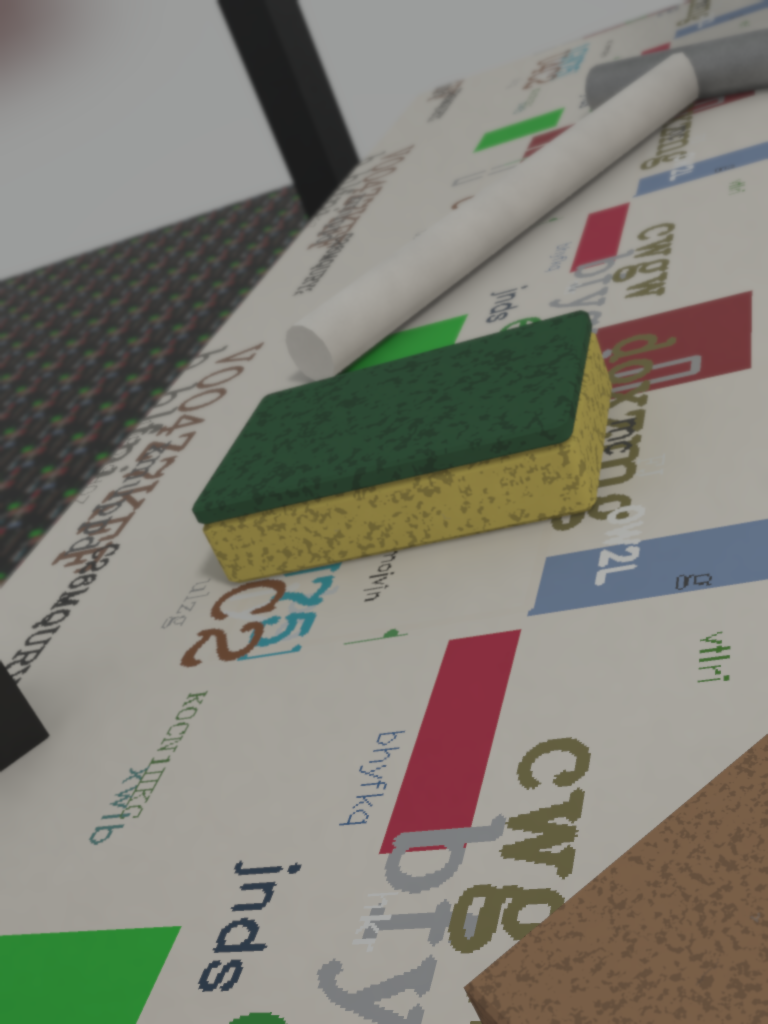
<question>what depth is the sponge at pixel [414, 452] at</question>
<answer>Around 0.318 metres.</answer>
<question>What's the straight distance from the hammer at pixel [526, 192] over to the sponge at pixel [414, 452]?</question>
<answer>Around 0.242 metres.</answer>
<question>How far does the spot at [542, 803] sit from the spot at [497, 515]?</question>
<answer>Around 0.104 metres.</answer>
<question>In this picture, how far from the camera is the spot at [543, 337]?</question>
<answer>Around 0.352 metres.</answer>
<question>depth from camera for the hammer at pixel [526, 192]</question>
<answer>Around 0.521 metres.</answer>
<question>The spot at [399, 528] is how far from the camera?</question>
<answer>Around 0.329 metres.</answer>
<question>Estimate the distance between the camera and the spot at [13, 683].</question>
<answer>Around 0.311 metres.</answer>
